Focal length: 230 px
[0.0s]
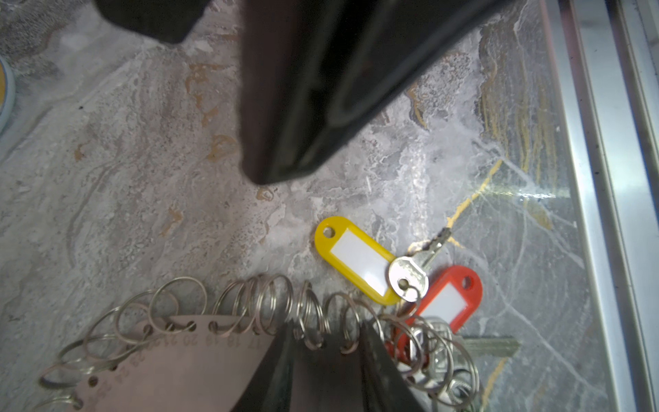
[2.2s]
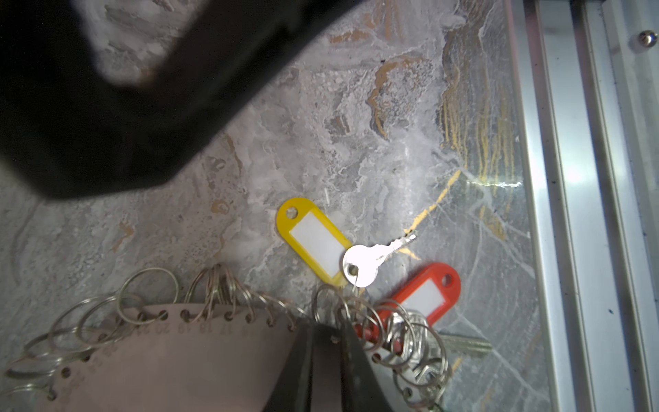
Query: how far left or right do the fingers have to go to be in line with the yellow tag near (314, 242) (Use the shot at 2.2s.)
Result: 0.5 centimetres left
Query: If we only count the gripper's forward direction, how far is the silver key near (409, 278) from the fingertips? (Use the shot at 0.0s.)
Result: 2.2 centimetres
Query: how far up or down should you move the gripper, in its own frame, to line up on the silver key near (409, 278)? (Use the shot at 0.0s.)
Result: 0.8 centimetres up
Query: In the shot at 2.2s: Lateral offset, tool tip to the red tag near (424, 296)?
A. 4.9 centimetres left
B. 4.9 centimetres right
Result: B. 4.9 centimetres right
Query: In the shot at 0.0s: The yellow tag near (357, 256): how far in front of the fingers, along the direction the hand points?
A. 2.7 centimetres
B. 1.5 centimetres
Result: A. 2.7 centimetres
